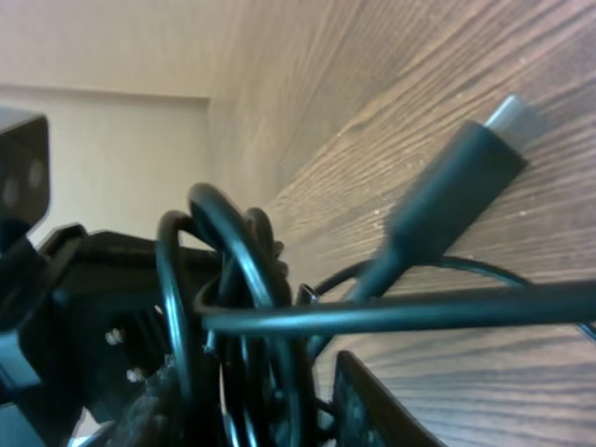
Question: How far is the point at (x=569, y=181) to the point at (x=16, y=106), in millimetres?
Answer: ~1071 millimetres

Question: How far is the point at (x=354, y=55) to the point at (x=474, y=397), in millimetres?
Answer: ~264 millimetres

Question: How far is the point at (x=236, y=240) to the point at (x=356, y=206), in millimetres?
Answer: ~275 millimetres

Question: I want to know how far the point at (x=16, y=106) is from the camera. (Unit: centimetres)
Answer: ~88.3 centimetres

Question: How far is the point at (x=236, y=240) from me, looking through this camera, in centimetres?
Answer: ~8.2 centimetres

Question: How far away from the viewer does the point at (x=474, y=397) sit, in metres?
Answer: ~0.238 metres

